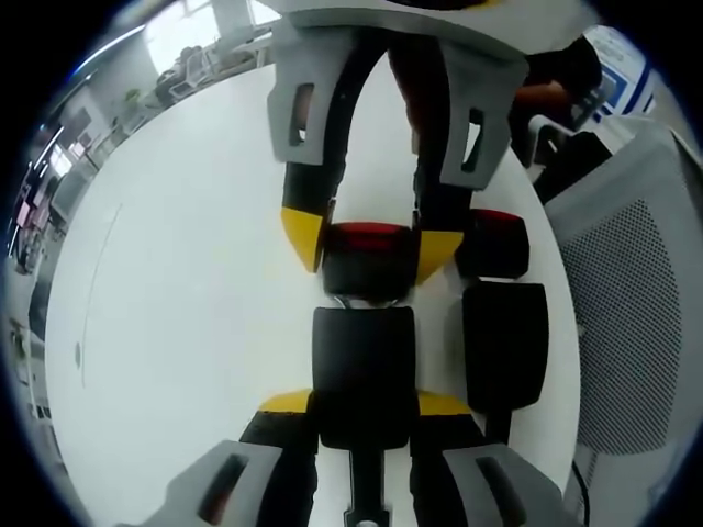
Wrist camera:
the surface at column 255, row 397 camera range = 12.3 cm
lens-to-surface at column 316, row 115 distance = 7.5 cm
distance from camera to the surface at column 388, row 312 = 10.6 cm
